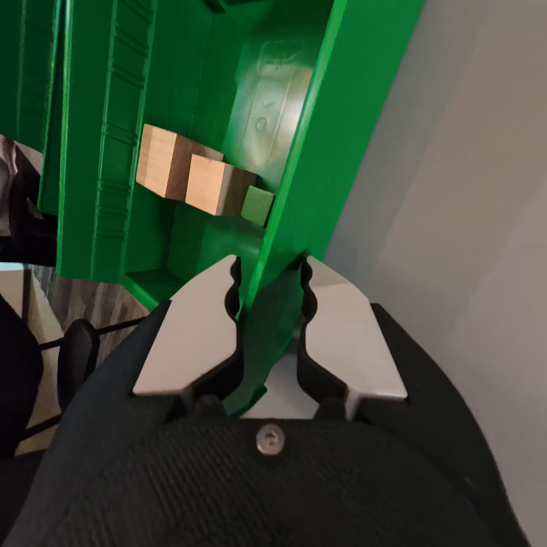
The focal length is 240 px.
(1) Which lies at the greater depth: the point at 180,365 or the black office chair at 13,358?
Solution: the black office chair at 13,358
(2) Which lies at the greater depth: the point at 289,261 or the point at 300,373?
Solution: the point at 289,261
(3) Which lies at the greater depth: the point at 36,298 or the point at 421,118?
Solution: the point at 36,298
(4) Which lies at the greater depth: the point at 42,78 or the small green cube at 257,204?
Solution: the point at 42,78
